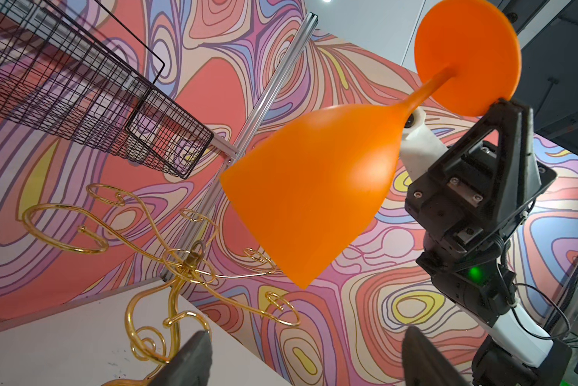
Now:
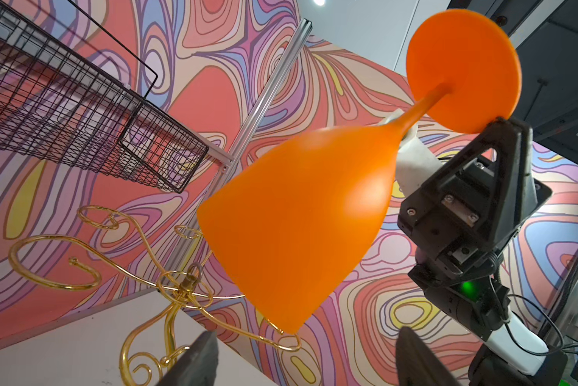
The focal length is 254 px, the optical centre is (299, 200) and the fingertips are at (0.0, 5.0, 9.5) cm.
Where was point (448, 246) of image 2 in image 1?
[453, 227]
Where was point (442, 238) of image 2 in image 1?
[447, 219]
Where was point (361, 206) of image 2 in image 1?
[366, 178]
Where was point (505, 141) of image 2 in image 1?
[506, 122]
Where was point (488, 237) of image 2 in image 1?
[491, 216]
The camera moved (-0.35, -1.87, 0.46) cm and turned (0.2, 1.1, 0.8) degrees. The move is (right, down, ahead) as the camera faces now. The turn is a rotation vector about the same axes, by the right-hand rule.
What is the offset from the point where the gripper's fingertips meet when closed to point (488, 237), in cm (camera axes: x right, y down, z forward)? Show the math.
Same point in image 1: (491, 216)
Lens distortion: small, but non-square pixels can throw off triangulation
Estimated depth ≈ 18.6 cm
Right of the camera ≈ 13.8 cm
Down from the camera ≈ 2.5 cm
From the fingertips = (right, down, depth) - fingertips = (13.8, 2.5, 18.6) - (0.0, 5.0, 9.5) = (13.8, -2.5, 9.1) cm
Between the fingers? no
